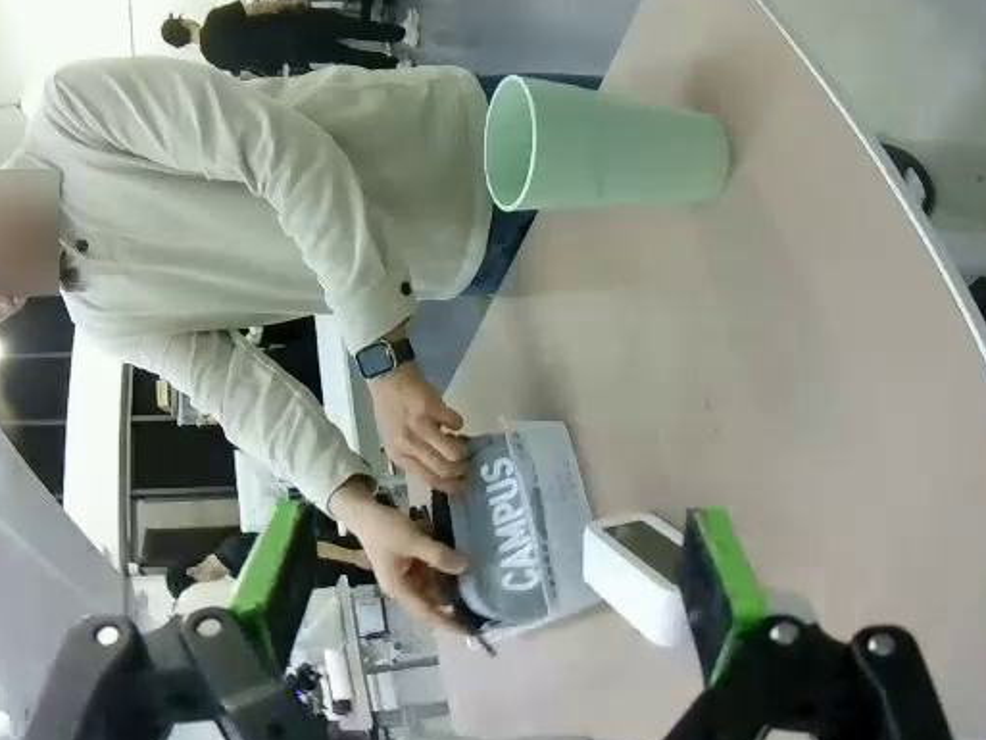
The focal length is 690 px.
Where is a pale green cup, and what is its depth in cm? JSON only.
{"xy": [564, 145], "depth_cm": 40.8}
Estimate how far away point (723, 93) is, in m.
0.461
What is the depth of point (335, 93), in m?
0.806
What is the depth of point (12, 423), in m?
5.213
